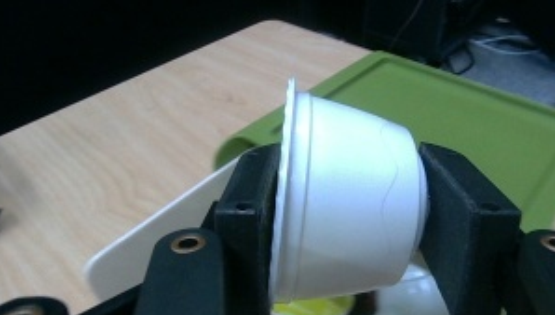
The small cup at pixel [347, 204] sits 3.1 in from the camera.
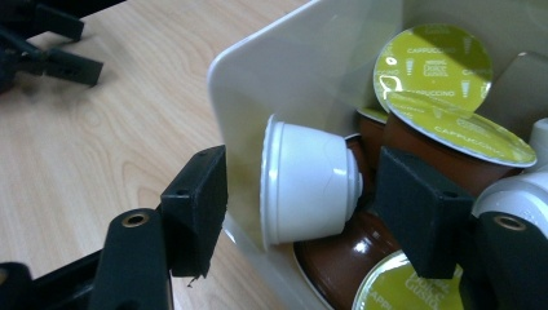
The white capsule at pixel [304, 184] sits 3.2 in from the camera.
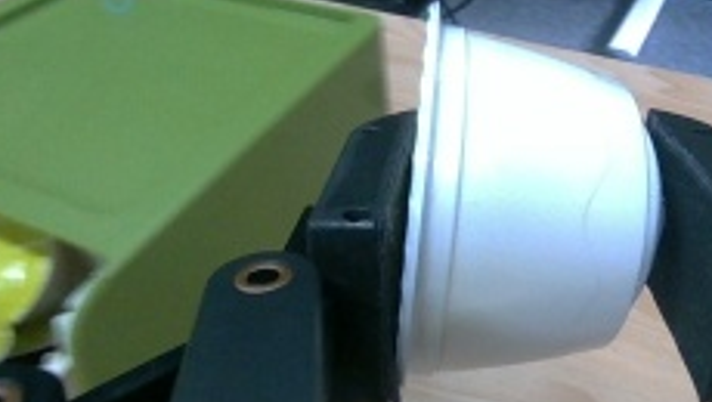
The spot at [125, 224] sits 6.3 in from the camera.
